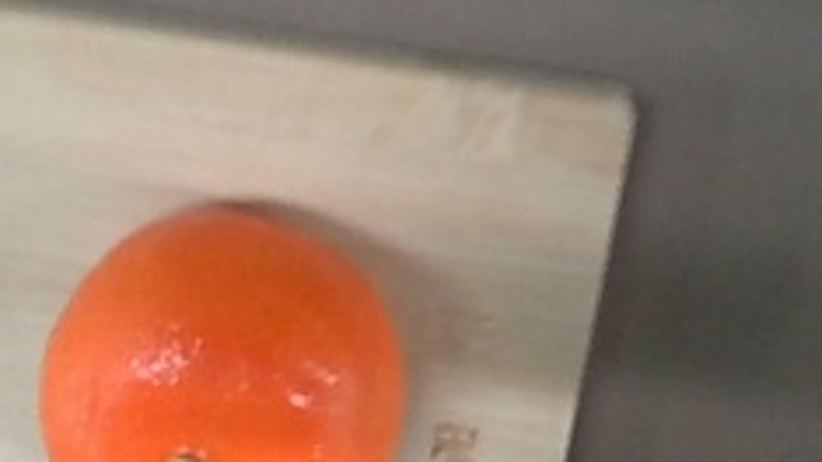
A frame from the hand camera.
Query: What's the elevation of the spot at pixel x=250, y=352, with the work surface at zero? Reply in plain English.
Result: The spot at pixel x=250, y=352 is 0.063 m above the work surface.
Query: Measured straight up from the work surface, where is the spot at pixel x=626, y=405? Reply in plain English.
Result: Measured up from the work surface, the spot at pixel x=626, y=405 is at 0.000 m.
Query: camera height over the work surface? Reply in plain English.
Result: The camera is 0.298 m above the work surface.
